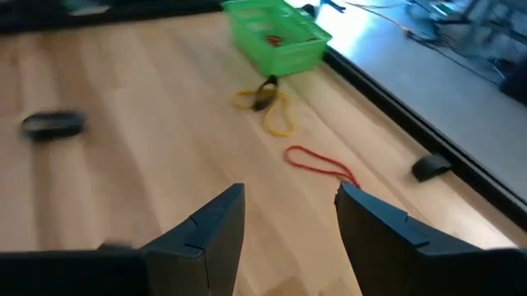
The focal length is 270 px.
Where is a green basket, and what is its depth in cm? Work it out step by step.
Location: (262, 17)
Edges: (233, 37), (330, 37)
Size in the image = 330 - 233 = 97 px
Physical size: about 15.3 cm
Distance from the camera = focal length * physical size / size in the image = 270 * 15.3 / 97 = 42.6 cm
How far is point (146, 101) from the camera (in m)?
0.331
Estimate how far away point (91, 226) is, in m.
0.223
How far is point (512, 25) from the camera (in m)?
2.383
